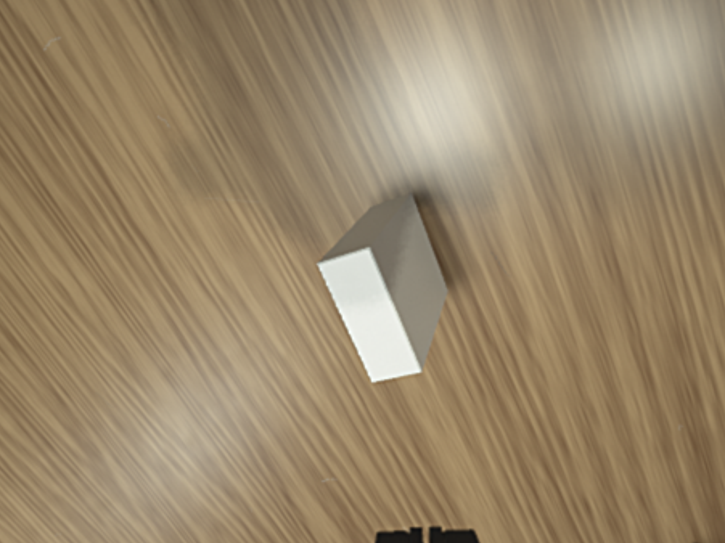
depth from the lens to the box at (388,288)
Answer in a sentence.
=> The depth of the box at (388,288) is 23.2cm.
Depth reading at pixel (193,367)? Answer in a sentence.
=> From where the picture was taken, pixel (193,367) is about 41.2cm away.
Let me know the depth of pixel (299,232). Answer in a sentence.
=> The distance from the camera to pixel (299,232) is 33.8cm.
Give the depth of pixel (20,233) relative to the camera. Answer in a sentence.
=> Judging by eye, pixel (20,233) is 40.6cm from the camera.
